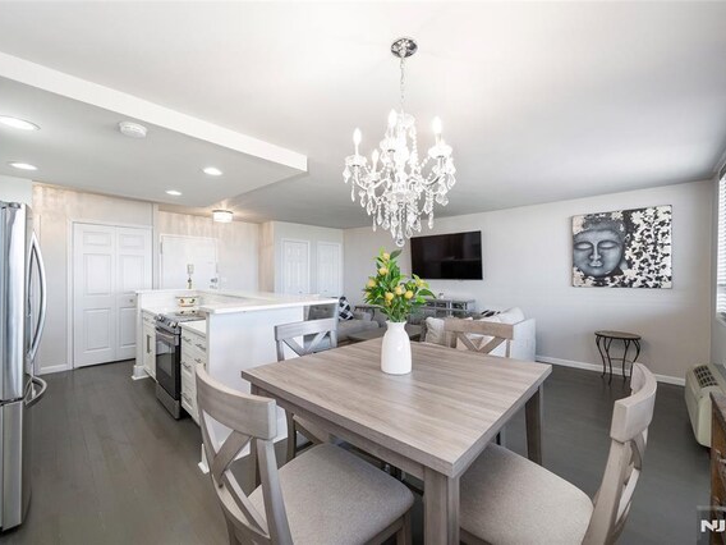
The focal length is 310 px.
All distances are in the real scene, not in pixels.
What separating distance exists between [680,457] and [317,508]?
266cm

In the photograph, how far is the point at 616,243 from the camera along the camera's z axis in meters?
3.93

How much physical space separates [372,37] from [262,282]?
5.76 metres

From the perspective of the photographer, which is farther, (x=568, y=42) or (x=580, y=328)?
(x=580, y=328)

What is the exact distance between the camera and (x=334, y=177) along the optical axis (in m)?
3.47

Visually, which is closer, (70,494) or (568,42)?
(568,42)

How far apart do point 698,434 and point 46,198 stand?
6976 millimetres

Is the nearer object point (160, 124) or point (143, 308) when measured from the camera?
point (160, 124)

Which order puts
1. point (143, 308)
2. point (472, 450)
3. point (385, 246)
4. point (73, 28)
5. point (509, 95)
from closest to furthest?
point (472, 450) < point (73, 28) < point (509, 95) < point (143, 308) < point (385, 246)

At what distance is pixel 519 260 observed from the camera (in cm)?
481

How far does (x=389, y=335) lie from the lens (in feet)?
5.00

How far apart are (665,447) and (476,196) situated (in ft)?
10.2

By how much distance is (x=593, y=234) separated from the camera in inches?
161

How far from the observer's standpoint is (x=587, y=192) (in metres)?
3.94

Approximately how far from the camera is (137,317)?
3.91m

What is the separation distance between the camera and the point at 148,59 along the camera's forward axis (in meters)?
1.58

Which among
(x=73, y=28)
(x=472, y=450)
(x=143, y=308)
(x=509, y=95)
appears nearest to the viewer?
(x=472, y=450)

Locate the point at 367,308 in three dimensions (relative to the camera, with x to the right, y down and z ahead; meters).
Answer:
(0.09, 0.68, 5.85)

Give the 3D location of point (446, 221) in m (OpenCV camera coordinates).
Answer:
(1.53, -0.92, 5.68)

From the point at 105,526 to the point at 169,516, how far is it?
0.30 m

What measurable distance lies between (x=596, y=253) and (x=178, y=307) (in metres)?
5.46

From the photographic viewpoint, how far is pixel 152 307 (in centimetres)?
395

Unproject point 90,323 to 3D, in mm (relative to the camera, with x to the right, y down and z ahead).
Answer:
(-3677, 681, 4332)
